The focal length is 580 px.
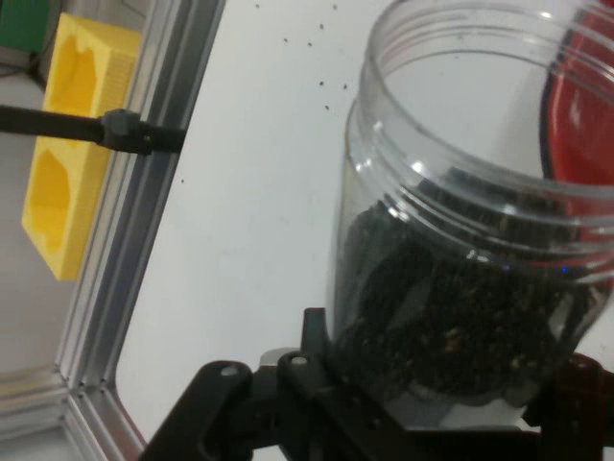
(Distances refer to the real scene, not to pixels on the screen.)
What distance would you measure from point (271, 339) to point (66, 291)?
2.332 feet

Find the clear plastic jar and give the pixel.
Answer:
(469,241)

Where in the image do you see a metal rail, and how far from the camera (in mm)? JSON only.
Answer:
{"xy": [126, 231], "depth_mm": 680}

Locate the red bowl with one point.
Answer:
(584, 106)

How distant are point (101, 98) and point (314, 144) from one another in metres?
0.35

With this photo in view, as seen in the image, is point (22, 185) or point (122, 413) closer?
point (122, 413)

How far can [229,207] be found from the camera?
1.494ft

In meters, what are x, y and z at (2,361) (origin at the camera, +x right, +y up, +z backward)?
(-0.438, -0.189, -0.842)

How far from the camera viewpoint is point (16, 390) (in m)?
0.74

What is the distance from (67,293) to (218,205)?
0.66m

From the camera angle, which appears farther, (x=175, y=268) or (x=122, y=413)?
(x=122, y=413)

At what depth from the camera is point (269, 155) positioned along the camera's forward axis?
1.386 ft

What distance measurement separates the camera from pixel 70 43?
69.4 centimetres

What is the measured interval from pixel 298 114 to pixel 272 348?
0.17 metres

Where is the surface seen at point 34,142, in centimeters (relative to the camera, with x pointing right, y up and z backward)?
(-68.8, 22.1, -147.6)

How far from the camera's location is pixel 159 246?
52.8 centimetres

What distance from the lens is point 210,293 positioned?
0.47 metres

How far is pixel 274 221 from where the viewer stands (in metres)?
0.42

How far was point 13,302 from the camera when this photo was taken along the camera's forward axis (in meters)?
0.96
